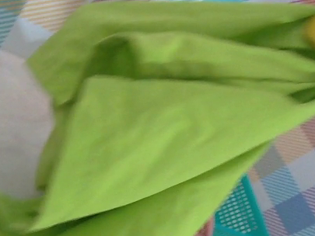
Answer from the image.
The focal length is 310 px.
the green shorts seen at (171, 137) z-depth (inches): 7.1
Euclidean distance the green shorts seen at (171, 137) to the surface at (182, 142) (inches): 0.3
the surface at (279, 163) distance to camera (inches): 34.3
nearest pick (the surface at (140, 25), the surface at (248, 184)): surface at (140, 25)
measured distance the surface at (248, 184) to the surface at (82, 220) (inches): 22.6
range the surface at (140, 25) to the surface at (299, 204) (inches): 30.2
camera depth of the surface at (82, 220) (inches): 8.8
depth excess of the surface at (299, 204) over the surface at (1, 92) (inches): 11.8
